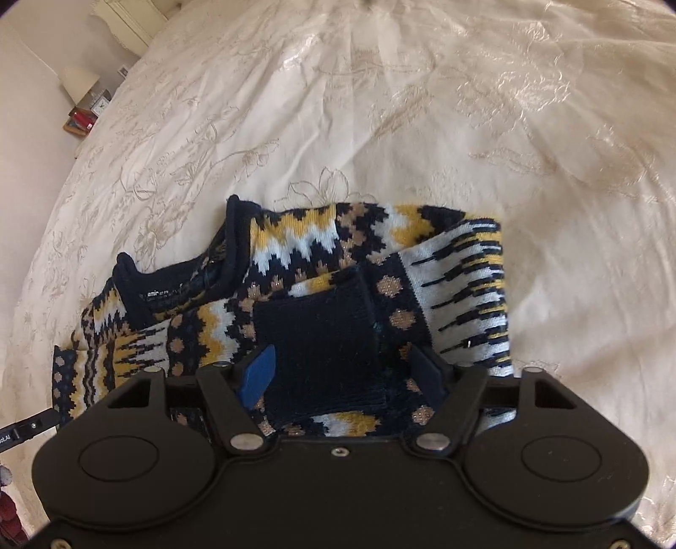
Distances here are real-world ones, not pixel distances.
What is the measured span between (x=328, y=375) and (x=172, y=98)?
0.555 metres

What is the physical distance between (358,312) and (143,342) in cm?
16.9

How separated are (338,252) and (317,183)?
2.31 inches

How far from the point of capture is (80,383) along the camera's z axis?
0.771 feet

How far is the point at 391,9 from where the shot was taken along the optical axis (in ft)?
0.973

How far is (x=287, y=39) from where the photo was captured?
32.9 cm

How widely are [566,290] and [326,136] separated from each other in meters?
0.188

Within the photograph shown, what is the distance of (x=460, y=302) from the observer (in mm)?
137

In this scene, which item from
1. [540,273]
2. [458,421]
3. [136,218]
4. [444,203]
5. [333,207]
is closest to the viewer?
[458,421]

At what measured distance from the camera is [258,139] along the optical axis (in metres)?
0.250

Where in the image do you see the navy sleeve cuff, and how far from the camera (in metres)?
(317, 338), 0.155 metres

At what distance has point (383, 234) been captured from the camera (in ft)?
0.553

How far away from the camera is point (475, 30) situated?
0.212 m

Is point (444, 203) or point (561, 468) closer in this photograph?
point (561, 468)

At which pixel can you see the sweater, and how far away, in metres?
[295,236], 0.188 metres

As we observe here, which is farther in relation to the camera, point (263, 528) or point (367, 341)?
point (367, 341)

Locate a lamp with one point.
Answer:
[80,85]

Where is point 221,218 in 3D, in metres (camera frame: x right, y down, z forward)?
(-0.094, -0.047, 0.232)

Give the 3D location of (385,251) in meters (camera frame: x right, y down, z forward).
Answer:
(0.023, -0.014, 0.165)

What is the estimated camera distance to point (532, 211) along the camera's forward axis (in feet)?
0.453
